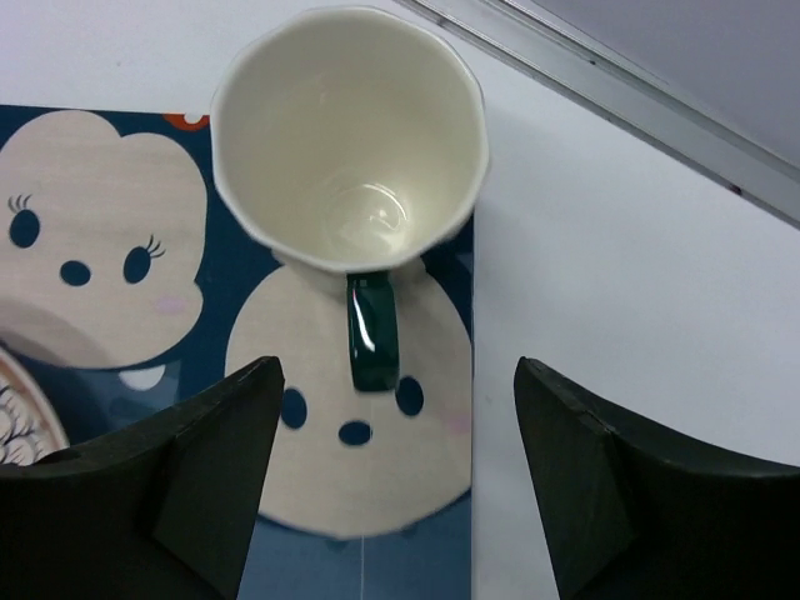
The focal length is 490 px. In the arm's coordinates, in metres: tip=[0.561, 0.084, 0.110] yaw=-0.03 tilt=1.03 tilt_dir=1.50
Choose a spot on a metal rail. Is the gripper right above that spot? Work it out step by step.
Metal rail: pixel (626, 86)
Spot straight below the gripper: (395, 367)
Gap right in the image ~ 0.136 m
Gap up in the image ~ 0.161 m
Image right, in the arm's axes = (cos(yaw), sin(yaw)) = (cos(-0.03), sin(-0.03)) = (1.000, -0.030)
Image up, in the arm's axes = (-sin(yaw), cos(yaw)) = (0.030, 1.000)
Move = gap right * image right + gap up * image up = 0.136 * (1.000, -0.030) + 0.161 * (0.030, 1.000) = (0.141, 0.157) m
New position = tip + move = (0.561, 0.084) + (0.141, 0.157) = (0.702, 0.241) m
Distance to move = sqrt(0.141**2 + 0.157**2) = 0.211 m
Lined up (within 0.02 m)? 0.211 >= 0.02, so no
